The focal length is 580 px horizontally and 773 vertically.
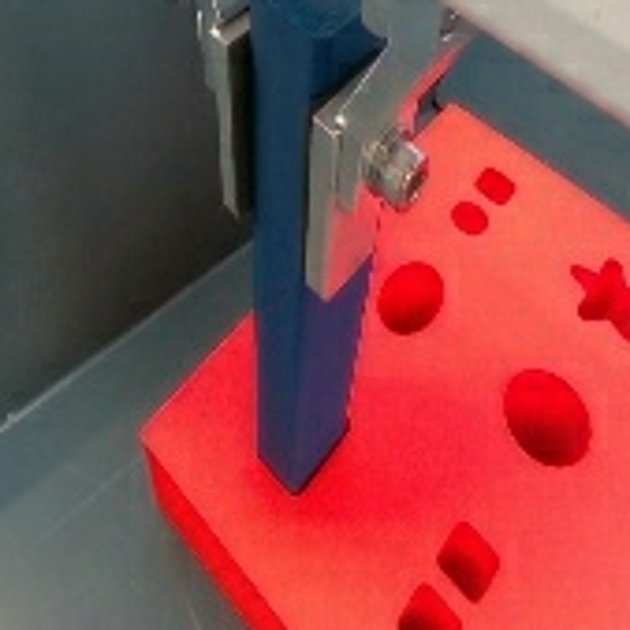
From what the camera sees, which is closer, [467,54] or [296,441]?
[296,441]

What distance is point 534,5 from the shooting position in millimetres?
71

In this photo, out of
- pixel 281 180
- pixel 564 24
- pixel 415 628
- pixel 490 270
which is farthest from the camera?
pixel 490 270

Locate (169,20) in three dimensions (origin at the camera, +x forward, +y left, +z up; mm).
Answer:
(274, 69, 105)

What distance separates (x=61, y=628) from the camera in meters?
0.238

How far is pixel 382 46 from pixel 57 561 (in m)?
0.221

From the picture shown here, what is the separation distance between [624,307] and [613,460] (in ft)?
0.242

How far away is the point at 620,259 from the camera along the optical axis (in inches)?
11.59

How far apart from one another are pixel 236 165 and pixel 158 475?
132 mm

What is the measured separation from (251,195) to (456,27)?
2.56 inches

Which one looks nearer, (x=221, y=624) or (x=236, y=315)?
(x=221, y=624)

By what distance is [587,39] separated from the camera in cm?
6.9

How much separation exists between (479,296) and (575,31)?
21.3 centimetres

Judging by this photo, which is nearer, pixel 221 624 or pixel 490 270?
pixel 221 624

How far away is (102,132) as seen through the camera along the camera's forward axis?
268 mm

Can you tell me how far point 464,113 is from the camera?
34.1 centimetres

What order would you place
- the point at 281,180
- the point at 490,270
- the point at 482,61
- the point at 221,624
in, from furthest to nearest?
1. the point at 482,61
2. the point at 490,270
3. the point at 221,624
4. the point at 281,180

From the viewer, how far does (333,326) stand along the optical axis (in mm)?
178

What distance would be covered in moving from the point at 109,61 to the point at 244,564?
0.177 meters

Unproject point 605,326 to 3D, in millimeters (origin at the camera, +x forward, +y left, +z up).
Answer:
(274, -131, -4)

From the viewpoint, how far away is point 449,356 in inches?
10.21

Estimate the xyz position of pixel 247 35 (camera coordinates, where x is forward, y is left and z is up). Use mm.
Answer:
(126, 15, 45)

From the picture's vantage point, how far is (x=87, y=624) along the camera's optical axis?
240 mm
